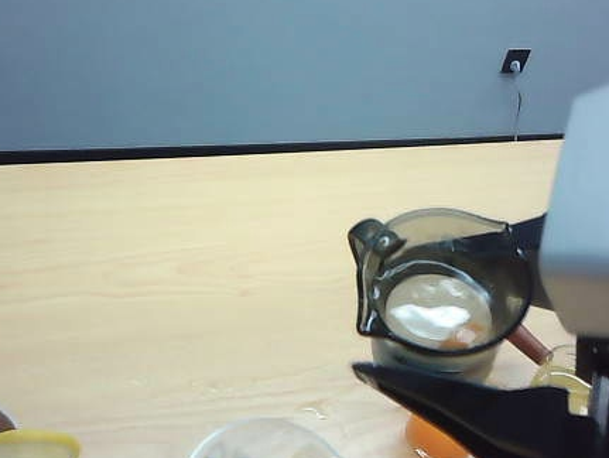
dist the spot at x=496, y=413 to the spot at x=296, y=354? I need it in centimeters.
roughly 34.9 cm

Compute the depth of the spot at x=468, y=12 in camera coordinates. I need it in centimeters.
roughly 212.6 cm

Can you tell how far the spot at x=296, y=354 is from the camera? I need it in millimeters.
roughly 547 mm

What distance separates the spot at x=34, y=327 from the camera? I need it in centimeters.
roughly 52.3 cm

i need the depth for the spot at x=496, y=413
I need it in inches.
roughly 8.2 in

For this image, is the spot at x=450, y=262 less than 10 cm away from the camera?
no

